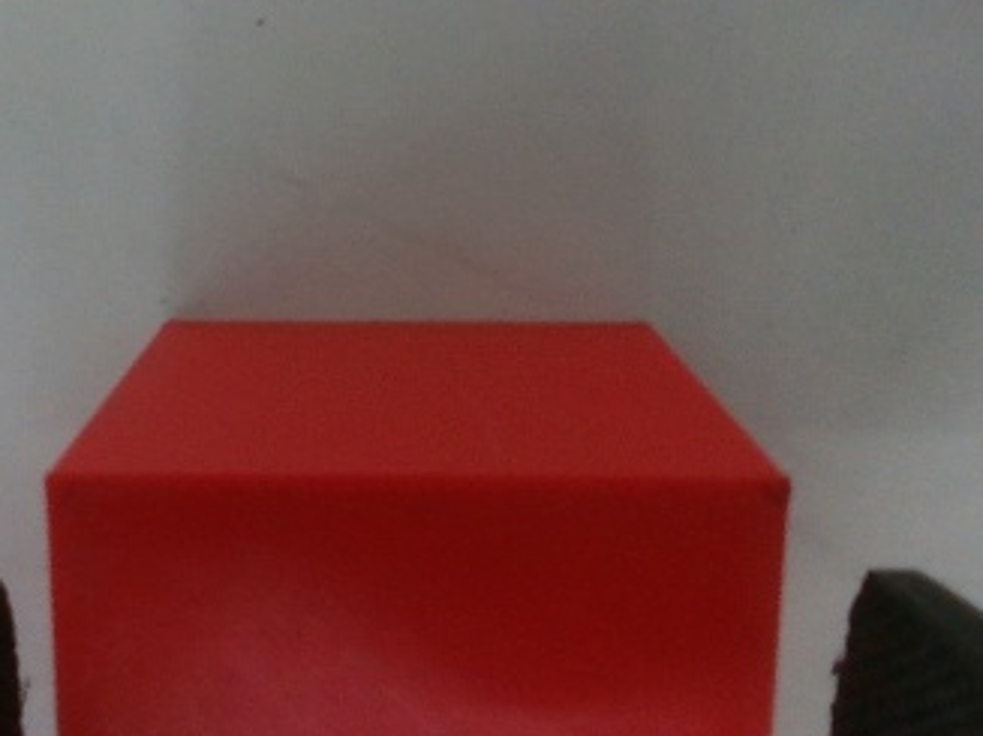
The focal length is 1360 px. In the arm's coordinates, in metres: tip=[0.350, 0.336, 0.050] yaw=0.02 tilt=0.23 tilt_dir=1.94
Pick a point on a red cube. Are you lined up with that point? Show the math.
Red cube: pixel (419, 593)
Going straight down, the gripper lands at: (425, 665)
Error right in the image ≈ 0.000 m
Error up in the image ≈ 0.014 m
Image right, in the arm's axes = (cos(yaw), sin(yaw)) = (cos(0.02), sin(0.02)) = (1.000, 0.020)
Image up, in the arm's axes = (-sin(yaw), cos(yaw)) = (-0.020, 1.000)
Move = error right × image right + error up × image up = 0.000 × (1.000, 0.020) + 0.014 × (-0.020, 1.000) = (0.000, 0.014) m
Goal = tip + move = (0.350, 0.336) + (0.000, 0.014) = (0.350, 0.350) m
Length of the move = √(0.000² + 0.014²) = 0.014 m
Lined up (within 0.02 m)? 0.014 < 0.02, so yes
